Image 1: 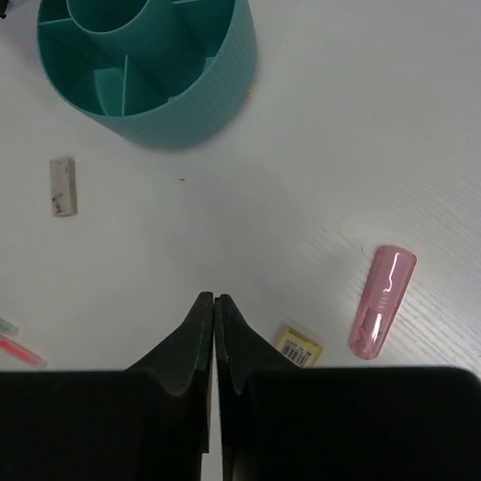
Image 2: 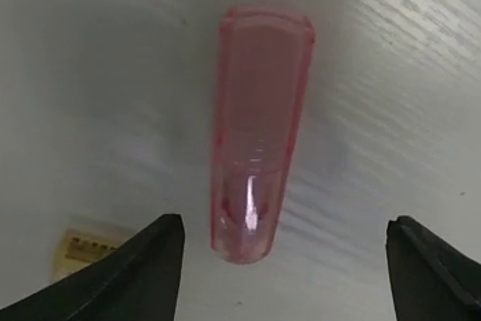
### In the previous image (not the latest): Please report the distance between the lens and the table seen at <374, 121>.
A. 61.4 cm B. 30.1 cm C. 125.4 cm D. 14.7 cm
B

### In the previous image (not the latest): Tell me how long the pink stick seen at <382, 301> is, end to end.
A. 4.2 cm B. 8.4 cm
B

